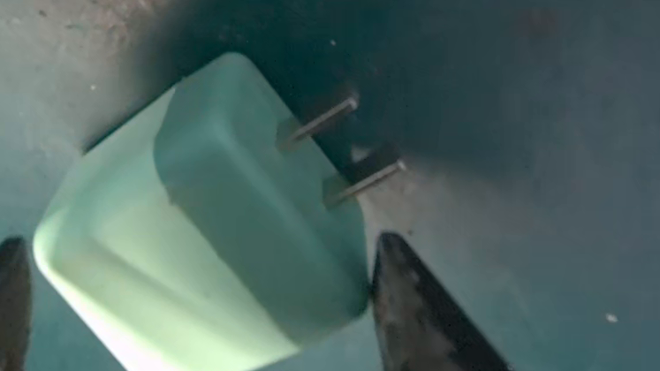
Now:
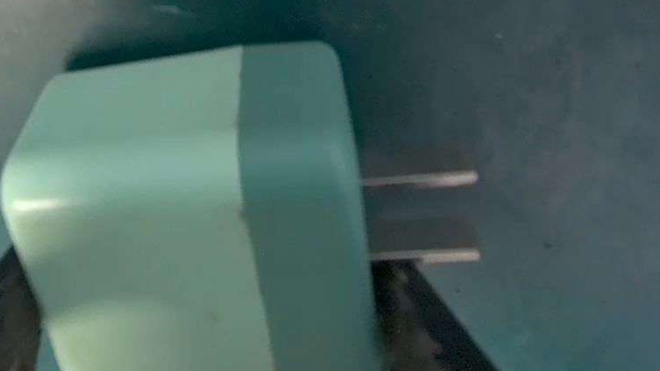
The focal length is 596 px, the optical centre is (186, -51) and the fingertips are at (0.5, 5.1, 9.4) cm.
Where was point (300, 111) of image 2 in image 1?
[200, 108]
